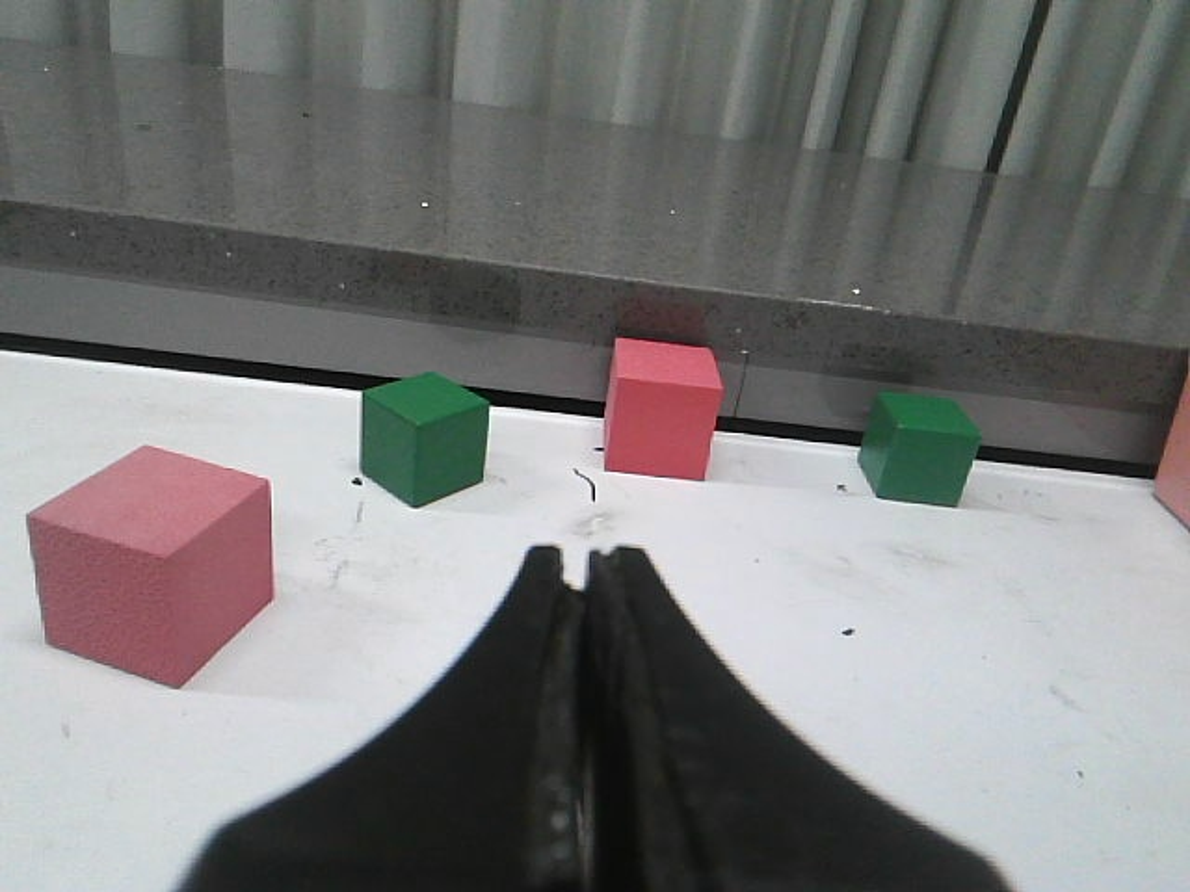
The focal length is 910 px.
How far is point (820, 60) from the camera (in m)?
1.124
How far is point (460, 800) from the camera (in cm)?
6.3
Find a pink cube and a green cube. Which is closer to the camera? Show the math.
Pink cube: pixel (149, 560), depth: about 31.5 cm
Green cube: pixel (424, 437), depth: about 45.2 cm
Depths: 31.5 < 45.2
Closer to the camera: pink cube
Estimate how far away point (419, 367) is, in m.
0.581
